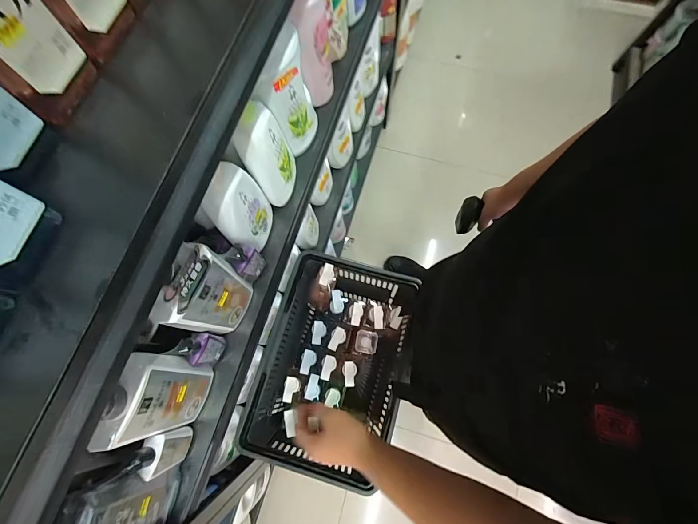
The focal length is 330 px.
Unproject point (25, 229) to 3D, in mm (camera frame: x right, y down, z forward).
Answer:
(-224, -23, 231)

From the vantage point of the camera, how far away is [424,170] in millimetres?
1800

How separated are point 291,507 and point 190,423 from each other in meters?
1.07

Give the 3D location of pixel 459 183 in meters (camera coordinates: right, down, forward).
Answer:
(0.616, -0.438, 1.859)

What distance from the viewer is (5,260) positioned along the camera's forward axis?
225 millimetres

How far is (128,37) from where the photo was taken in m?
0.32

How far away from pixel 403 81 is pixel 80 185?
68.55 inches

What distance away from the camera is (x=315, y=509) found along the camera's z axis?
52.50 inches

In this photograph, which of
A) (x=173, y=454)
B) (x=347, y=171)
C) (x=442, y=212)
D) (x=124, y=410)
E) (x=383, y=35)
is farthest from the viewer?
(x=442, y=212)

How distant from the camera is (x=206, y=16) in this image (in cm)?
39.3

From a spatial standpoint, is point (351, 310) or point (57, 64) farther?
point (351, 310)

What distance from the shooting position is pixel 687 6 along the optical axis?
56.23 inches

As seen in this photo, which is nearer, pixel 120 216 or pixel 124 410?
pixel 120 216

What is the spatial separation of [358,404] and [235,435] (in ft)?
1.12

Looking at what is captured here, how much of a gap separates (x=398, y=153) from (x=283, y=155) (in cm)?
124.7

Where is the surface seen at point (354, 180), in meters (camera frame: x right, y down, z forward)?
(0.022, -0.346, 1.413)

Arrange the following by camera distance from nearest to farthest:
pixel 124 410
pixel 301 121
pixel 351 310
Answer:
pixel 124 410 < pixel 301 121 < pixel 351 310

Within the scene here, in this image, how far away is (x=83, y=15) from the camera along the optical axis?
27.4 centimetres

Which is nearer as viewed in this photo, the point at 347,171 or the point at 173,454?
the point at 173,454

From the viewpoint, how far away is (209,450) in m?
0.56

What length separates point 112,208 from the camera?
0.960 feet

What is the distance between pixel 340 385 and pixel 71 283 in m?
0.68

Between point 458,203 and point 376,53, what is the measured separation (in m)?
1.07
